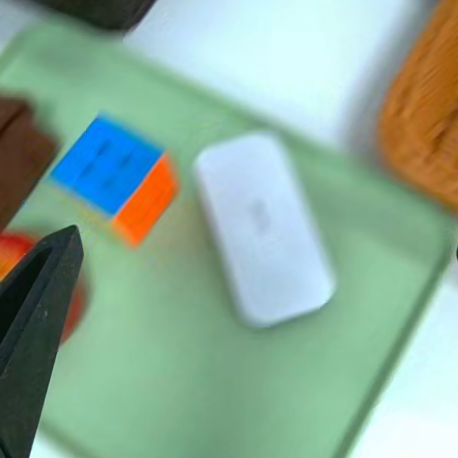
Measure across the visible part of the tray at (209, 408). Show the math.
Actual span: about 26.7 cm
Edge pixels: (75, 453), (243, 110)
Span in pixels = sqrt((243 - 75)^2 + (453 - 110)^2) = 382 px
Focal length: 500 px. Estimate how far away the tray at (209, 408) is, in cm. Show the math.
Distance = focal length * actual span / span in pixels = 500 * 26.7 / 382 = 34.9 cm
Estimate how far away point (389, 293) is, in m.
0.330
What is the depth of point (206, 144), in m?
0.372
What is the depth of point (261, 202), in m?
0.323
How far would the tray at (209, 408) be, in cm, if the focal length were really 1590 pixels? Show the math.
Distance = focal length * actual span / span in pixels = 1590 * 26.7 / 382 = 111.1 cm
